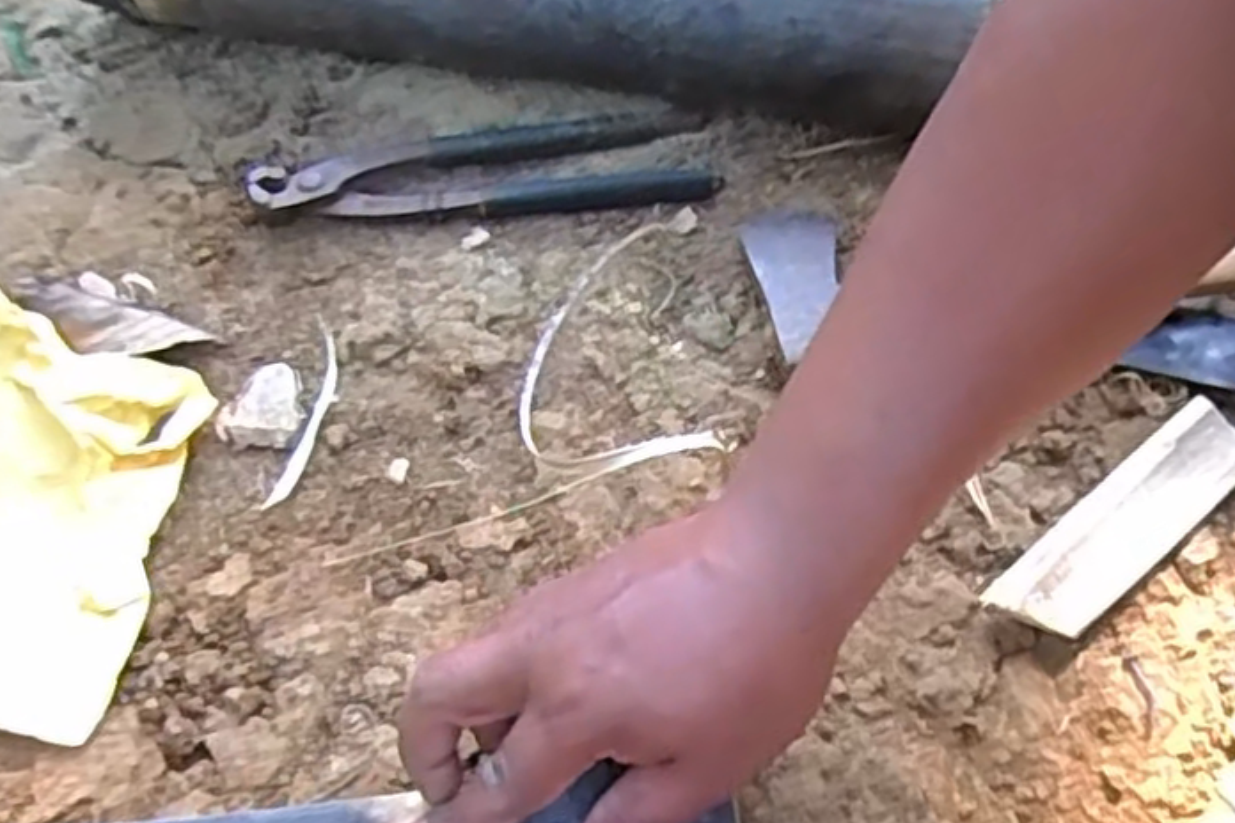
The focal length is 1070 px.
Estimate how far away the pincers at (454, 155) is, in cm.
51.9
